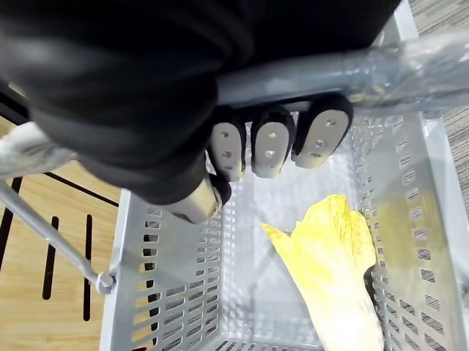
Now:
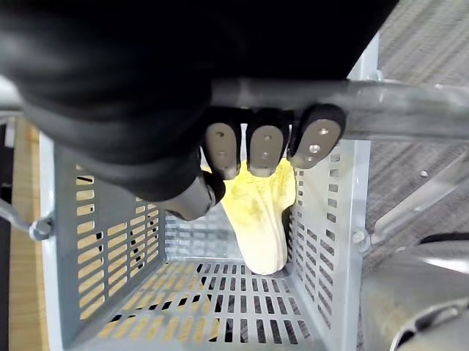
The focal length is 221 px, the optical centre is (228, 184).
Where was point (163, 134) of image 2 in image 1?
on the gripper
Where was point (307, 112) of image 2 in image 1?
on the gripper
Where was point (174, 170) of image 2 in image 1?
on the gripper
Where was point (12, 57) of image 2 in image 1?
on the gripper
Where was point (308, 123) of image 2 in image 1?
on the gripper
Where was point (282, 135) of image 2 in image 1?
on the gripper
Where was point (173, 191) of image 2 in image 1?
on the gripper
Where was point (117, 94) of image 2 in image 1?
on the gripper
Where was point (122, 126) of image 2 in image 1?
on the gripper
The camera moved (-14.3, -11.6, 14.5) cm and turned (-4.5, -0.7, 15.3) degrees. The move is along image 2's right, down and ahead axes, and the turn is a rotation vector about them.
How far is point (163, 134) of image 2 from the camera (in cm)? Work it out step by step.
Match in image 1: it moves with the camera, so can't triangulate
Depth by eye: about 5.4 cm
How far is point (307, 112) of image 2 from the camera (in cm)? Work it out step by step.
Match in image 1: it moves with the camera, so can't triangulate
Depth by eye: about 7.3 cm
